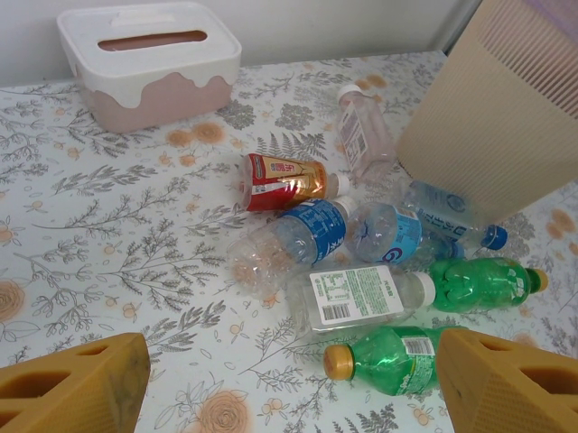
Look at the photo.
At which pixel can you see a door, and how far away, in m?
I'd need a view that shows the door, and this one doesn't.
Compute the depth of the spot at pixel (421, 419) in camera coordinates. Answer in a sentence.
From the lens, the spot at pixel (421, 419) is about 0.349 m away.
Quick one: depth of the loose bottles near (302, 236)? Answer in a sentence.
Relative to the camera, the loose bottles near (302, 236) sit at a depth of 0.358 m.
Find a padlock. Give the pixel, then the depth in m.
I don't see any padlock in this image.
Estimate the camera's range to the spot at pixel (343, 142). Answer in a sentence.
As far as I can tell, the spot at pixel (343, 142) is 0.527 m from the camera.
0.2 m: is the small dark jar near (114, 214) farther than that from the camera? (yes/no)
I can't see the small dark jar here.
